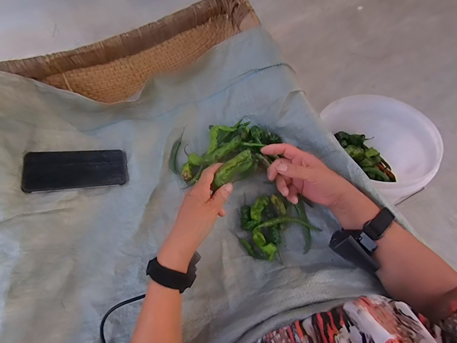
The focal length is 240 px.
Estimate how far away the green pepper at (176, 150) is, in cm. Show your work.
Opposite edges: (184, 127), (178, 175)
Real span ≈ 10.6 cm
Apparent span = √((184 - 178)² + (175 - 127)²) = 48 px
Depth = focal length × real span / apparent span = 240 × 10.6 / 48 = 53.0 cm
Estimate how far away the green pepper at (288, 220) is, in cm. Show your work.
Opposite edges: (256, 226), (321, 229)
Real span ≈ 11.9 cm
Apparent span = √((321 - 256)² + (229 - 226)²) = 65 px
Depth = focal length × real span / apparent span = 240 × 11.9 / 65 = 43.9 cm
